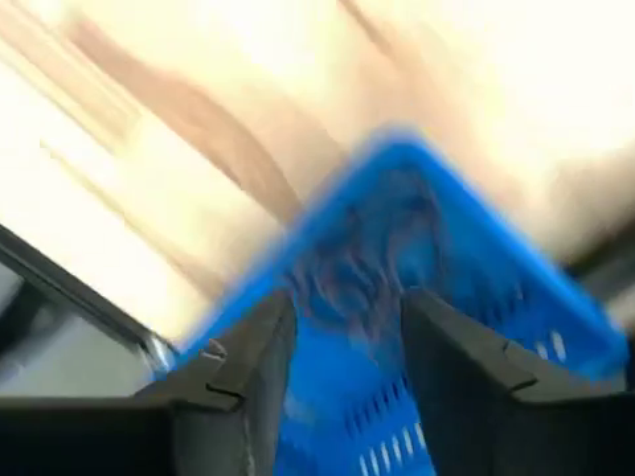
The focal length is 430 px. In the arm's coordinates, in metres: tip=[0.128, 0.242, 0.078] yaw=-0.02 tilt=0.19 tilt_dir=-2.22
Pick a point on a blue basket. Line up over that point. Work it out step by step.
Blue basket: at (401, 232)
Going straight down, the gripper lands at: (360, 179)
Gap right in the image: about 0.018 m
Gap up in the image: about -0.020 m
Image right, in the arm's axes = (cos(yaw), sin(yaw)) = (cos(-0.02), sin(-0.02)) = (1.000, -0.020)
Image up, in the arm's axes = (-sin(yaw), cos(yaw)) = (0.020, 1.000)
Move = gap right * image right + gap up * image up = 0.018 * (1.000, -0.020) + (-0.020) * (0.020, 1.000) = (0.018, -0.020) m
New position = tip + move = (0.128, 0.242) + (0.018, -0.020) = (0.146, 0.222) m
Distance to move = sqrt(0.018^2 + (-0.020)^2) = 0.027 m
Lined up to begin with (within 0.02 m)? 0.027 >= 0.02, so no
